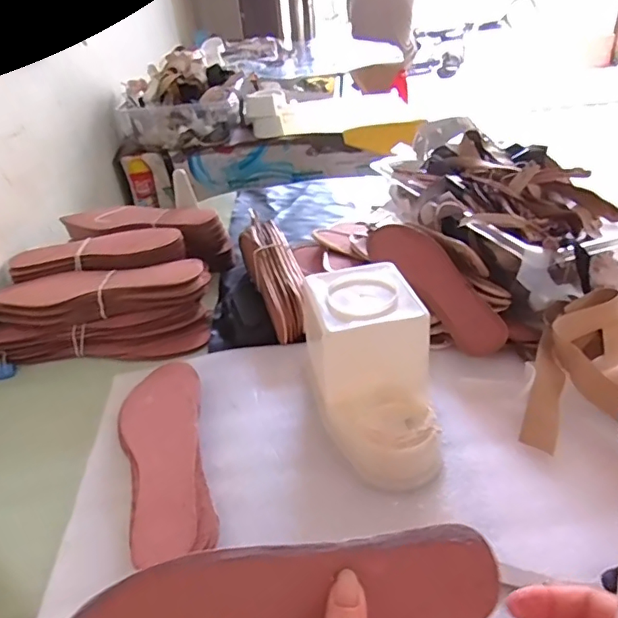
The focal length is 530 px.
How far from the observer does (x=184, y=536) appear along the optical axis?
1.300 feet

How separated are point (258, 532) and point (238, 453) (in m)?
0.09

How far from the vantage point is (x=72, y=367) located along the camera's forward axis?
658 mm

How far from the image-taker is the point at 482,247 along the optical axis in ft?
2.11

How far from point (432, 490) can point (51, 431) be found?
405 millimetres

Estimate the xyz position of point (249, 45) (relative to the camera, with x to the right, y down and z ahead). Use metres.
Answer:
(-0.256, -1.130, 2.267)

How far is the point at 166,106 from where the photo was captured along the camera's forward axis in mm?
1221

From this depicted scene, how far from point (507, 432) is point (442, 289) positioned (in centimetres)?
18.2

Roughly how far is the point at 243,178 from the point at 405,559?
3.571 feet

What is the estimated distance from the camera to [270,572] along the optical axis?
0.28 meters

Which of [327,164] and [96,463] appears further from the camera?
[327,164]

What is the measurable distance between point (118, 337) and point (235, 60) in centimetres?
183.7

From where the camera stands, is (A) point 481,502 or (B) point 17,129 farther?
(B) point 17,129

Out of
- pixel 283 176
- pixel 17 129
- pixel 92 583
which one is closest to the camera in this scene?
pixel 92 583

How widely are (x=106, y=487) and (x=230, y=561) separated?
0.24 m

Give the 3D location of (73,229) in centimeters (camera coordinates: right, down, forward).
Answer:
(-36.0, -12.1, 80.8)

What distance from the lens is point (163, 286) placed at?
0.64 m

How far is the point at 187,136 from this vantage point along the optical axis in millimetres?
1216

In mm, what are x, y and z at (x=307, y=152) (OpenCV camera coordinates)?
(-4, -367, 1238)

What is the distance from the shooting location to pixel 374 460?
43.7 cm

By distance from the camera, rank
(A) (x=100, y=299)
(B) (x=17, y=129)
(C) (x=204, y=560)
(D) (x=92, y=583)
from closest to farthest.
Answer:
1. (C) (x=204, y=560)
2. (D) (x=92, y=583)
3. (A) (x=100, y=299)
4. (B) (x=17, y=129)

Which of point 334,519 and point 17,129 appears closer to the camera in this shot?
point 334,519

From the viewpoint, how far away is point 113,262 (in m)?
0.71
